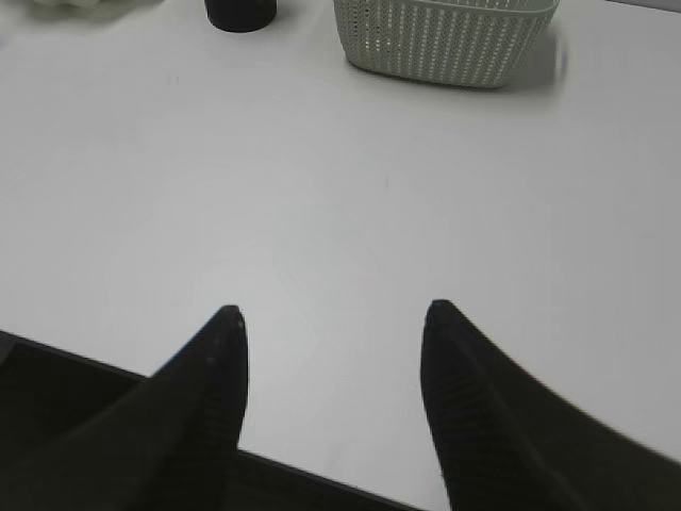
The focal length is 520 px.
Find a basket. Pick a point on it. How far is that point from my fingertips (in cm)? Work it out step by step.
Where the fingertips would meet: at (337, 345), depth ≈ 12.1 cm
Basket: at (447, 36), depth ≈ 46.3 cm
Ahead = object depth − fingertip depth = 46.3 − 12.1 = 34.2 cm
Right of the fingertips ≈ 9.4 cm
Down from the fingertips ≈ -20.1 cm
Total distance = √(ahead² + right² + down²) = √(34.2² + 9.4² + (-20.1)²) = 40.8 cm
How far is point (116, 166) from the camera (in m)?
0.45
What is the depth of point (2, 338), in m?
0.36
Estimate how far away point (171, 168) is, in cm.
45.0
